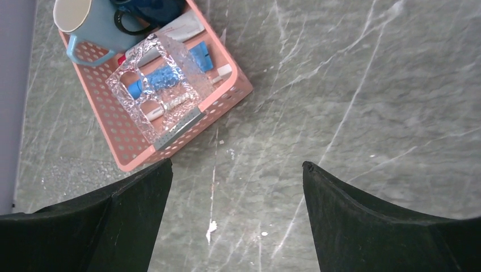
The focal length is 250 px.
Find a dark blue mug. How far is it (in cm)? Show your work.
Position in the image: (157, 11)
Edge pixels: (114, 17), (176, 17)
Apparent size = 176 - 114 = 62 px
True size ≈ 9.2 cm
Distance from the camera = focal length × true size / apparent size = 250 × 9.2 / 62 = 37.1 cm
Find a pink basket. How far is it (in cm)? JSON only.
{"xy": [115, 124], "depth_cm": 36.6}
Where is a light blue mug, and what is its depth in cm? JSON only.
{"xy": [82, 16], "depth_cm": 35.2}
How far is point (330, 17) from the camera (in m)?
0.323
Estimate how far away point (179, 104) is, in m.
0.299
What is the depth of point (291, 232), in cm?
32.2
